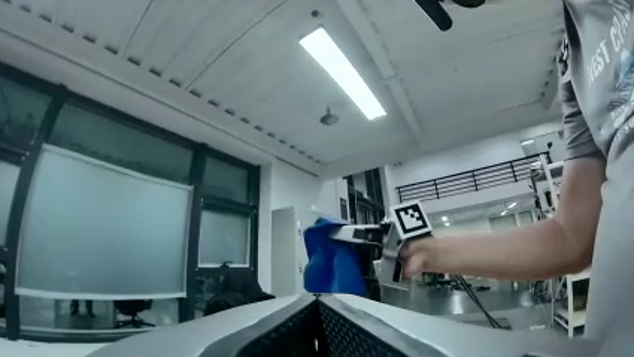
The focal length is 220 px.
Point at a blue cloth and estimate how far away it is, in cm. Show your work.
Pixel: (331, 271)
Edge pixels: (310, 257), (357, 255)
Size in the image = √((357 − 310)² + (257 − 255)²) = 47 px
Physical size ≈ 9.2 cm
Depth = focal length × physical size / size in the image = 220 × 9.2 / 47 = 43.1 cm
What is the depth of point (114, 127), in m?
1.922
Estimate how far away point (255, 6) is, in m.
1.413
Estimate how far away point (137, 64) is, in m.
1.746
